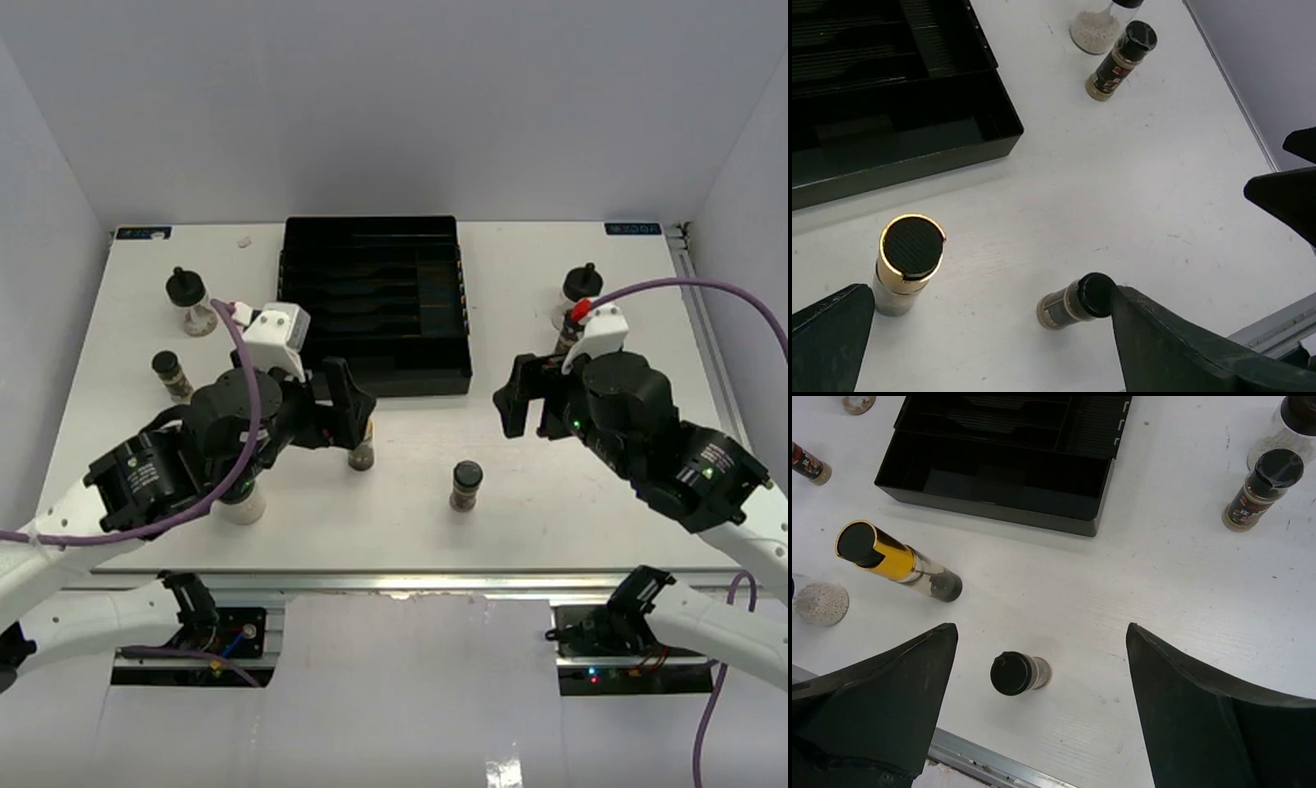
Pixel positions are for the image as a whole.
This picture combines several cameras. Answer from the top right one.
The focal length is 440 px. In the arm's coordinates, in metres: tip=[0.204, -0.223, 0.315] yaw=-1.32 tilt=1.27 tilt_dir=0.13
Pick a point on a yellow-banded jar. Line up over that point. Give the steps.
Yellow-banded jar: pixel (905, 265)
Where the gripper would land: (890, 367)
Offset right in the picture ~ -0.015 m (measured parallel to the ground, though from here the point appears right of the landing spot)
Offset up in the picture ~ 0.048 m
Picture right, in the arm's axes = (cos(yaw), sin(yaw)) = (cos(-1.32), sin(-1.32)) = (0.248, -0.969)
Picture up, in the arm's axes = (-sin(yaw), cos(yaw)) = (0.969, 0.248)
Move = offset right * picture right + offset up * picture up = -0.015 * (0.248, -0.969) + 0.048 * (0.969, 0.248) = (0.043, 0.026) m
Goal = tip + move = (0.204, -0.223) + (0.043, 0.026) = (0.247, -0.197) m
Distance to move = sqrt(0.043**2 + 0.026**2) = 0.050 m
Lined up to begin with (within 0.02 m)? 0.050 >= 0.02, so no
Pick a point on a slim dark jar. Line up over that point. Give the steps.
Slim dark jar: pixel (1072, 303)
Where the gripper would land: (890, 367)
Offset right in the picture ~ 0.145 m
Offset up in the picture ~ 0.054 m
Picture right, in the arm's axes = (cos(yaw), sin(yaw)) = (cos(-1.32), sin(-1.32)) = (0.248, -0.969)
Picture up, in the arm's axes = (-sin(yaw), cos(yaw)) = (0.969, 0.248)
Move = offset right * picture right + offset up * picture up = 0.145 * (0.248, -0.969) + 0.054 * (0.969, 0.248) = (0.088, -0.127) m
Goal = tip + move = (0.204, -0.223) + (0.088, -0.127) = (0.292, -0.350) m
Distance to move = sqrt(0.088**2 + (-0.127)**2) = 0.155 m
Lined up to begin with (within 0.02 m)? 0.155 >= 0.02, so no
